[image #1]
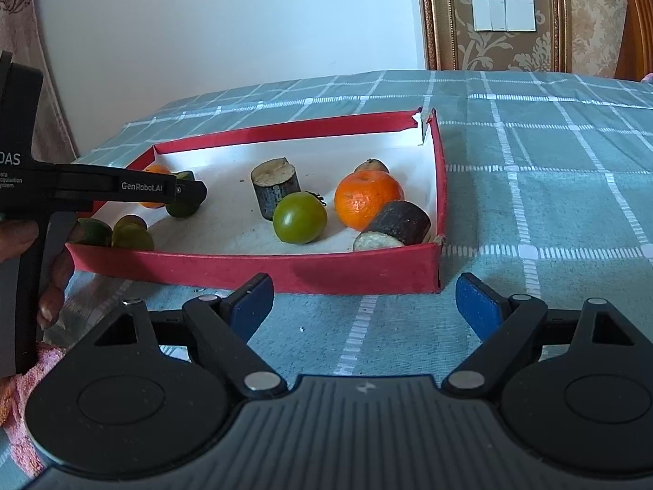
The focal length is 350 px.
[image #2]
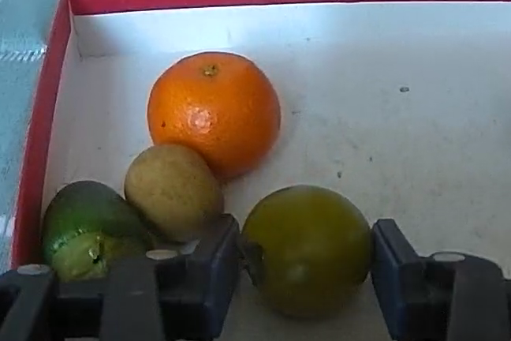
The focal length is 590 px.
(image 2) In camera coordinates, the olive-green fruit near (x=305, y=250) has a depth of 0.132 m.
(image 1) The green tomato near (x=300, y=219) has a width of 0.036 m.
